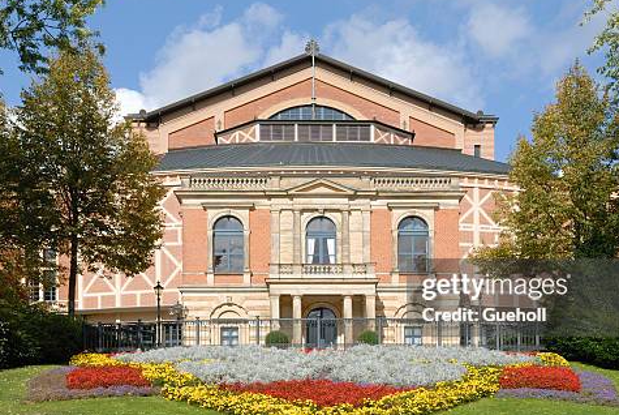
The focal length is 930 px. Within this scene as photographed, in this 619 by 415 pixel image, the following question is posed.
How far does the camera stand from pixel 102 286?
55663mm

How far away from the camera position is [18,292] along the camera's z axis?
28.5 meters

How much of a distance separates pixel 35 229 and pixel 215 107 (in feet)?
124

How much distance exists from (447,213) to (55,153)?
19.5 m

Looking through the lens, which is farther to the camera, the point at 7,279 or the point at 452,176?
the point at 452,176

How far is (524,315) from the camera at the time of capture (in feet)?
115

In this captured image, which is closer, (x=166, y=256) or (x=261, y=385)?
(x=261, y=385)

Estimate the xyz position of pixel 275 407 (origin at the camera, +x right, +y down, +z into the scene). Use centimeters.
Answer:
(-67, 399, 1857)

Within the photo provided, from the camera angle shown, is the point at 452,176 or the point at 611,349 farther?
the point at 452,176

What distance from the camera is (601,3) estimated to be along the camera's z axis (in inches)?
1226

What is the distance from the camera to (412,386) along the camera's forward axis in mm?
21873

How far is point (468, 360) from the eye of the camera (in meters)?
26.0

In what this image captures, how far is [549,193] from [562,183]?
0.61 metres

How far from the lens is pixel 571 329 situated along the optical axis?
31078 millimetres

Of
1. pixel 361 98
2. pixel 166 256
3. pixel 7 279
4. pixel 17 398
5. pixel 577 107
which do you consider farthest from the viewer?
pixel 361 98

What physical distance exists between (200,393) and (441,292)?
25.1 m

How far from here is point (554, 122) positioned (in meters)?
34.0

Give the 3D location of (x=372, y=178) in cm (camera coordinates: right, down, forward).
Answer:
(302, -142, 4487)

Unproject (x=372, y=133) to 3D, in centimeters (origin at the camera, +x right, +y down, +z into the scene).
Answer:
(429, -505, 6373)

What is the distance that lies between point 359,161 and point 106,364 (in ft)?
104

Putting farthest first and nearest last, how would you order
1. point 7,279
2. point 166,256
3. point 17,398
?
point 166,256 > point 7,279 > point 17,398

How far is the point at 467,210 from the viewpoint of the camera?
56.6 meters

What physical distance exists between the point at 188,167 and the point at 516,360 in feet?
108
